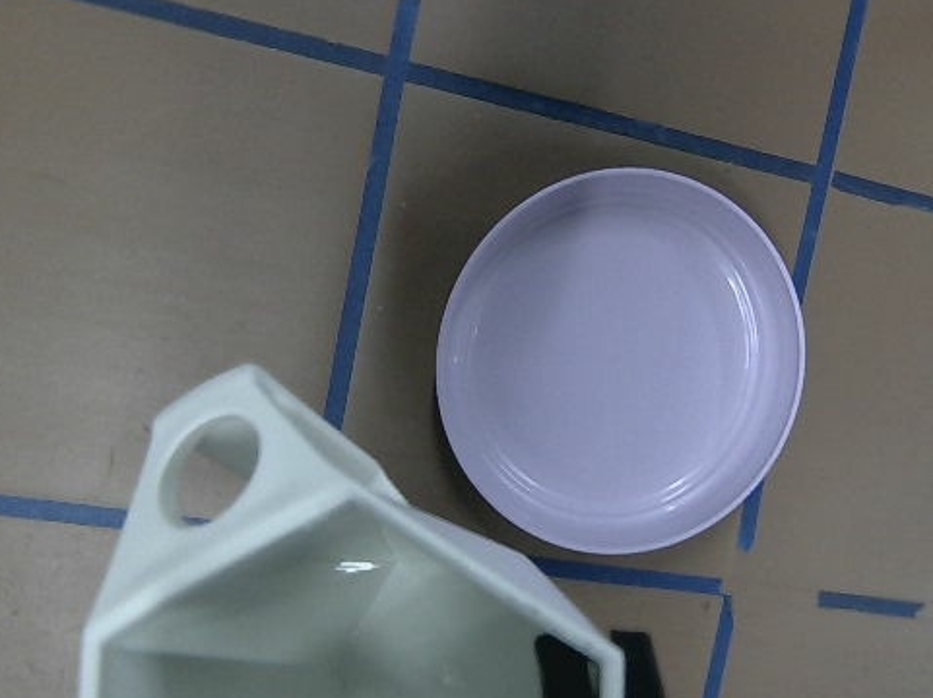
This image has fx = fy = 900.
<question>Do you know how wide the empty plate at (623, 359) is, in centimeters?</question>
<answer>Just about 19.8 centimeters.</answer>
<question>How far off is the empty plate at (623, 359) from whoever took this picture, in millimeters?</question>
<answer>I'd say 478 millimeters.</answer>
